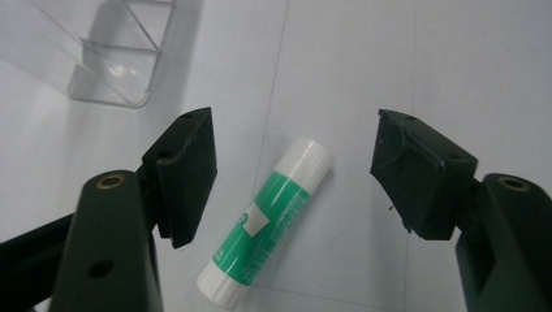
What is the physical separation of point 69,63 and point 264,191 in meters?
0.18

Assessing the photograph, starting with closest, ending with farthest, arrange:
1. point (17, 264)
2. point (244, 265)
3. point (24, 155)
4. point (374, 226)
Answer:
point (17, 264) → point (244, 265) → point (374, 226) → point (24, 155)

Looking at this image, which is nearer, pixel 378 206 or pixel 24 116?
pixel 378 206

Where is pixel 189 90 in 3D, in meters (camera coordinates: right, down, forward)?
(-0.060, -0.045, 0.194)

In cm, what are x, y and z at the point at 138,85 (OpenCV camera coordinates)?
(-9.6, -5.0, 19.7)

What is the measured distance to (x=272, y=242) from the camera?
14.5 centimetres

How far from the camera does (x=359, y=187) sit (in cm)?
17.0

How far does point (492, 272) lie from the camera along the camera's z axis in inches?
2.47

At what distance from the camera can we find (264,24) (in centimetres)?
20.4

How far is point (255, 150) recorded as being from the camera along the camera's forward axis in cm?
18.0

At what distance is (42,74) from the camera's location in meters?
0.20

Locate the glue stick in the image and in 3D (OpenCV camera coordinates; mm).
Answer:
(266, 221), at (-5, 33, 144)

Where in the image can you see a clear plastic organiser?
[113,52]

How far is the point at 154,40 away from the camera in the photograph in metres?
0.21

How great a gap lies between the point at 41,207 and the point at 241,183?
0.13 metres

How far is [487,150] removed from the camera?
0.567 feet

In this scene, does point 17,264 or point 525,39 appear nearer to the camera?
point 17,264

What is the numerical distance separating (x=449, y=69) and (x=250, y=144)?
0.14 metres

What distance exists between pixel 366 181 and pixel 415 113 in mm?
56
